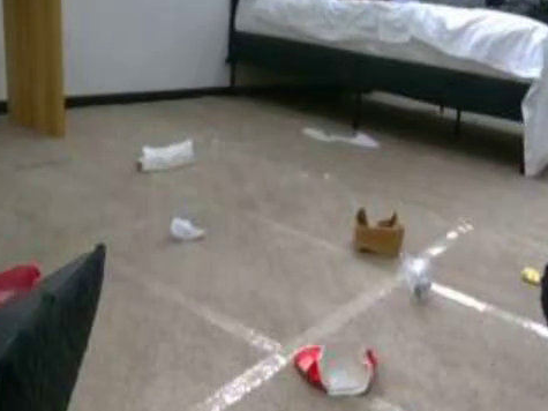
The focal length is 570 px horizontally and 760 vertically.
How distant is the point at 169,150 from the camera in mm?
2170

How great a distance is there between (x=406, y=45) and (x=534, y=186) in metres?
0.912

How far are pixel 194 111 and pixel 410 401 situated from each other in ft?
8.002

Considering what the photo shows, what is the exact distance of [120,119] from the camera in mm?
2821

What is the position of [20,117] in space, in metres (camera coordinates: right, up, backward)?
(-1.114, 0.288, -2.510)

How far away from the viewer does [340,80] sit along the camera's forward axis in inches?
132.59

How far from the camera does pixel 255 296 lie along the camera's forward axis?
50.89 inches

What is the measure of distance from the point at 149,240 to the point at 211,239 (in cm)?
17.0

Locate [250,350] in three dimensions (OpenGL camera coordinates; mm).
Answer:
(-44, -213, -1085)

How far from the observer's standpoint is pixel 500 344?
3.971 feet

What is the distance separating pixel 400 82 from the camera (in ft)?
10.261

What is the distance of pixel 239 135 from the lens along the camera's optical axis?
2766mm

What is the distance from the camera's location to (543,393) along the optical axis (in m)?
1.051

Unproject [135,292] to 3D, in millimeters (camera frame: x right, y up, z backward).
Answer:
(-306, -146, -1241)

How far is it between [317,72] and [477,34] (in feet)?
3.131

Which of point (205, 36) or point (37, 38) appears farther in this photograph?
point (205, 36)

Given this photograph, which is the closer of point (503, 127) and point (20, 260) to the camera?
point (20, 260)

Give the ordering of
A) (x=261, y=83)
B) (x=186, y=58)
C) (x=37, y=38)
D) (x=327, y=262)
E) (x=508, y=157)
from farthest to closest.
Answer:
(x=261, y=83) > (x=186, y=58) > (x=508, y=157) > (x=37, y=38) > (x=327, y=262)

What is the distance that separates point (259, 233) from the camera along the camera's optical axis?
1659 mm

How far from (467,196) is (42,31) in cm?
179.0

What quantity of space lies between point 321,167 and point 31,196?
1167 mm

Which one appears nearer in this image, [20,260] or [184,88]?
[20,260]

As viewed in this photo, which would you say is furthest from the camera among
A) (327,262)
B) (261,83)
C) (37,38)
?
(261,83)
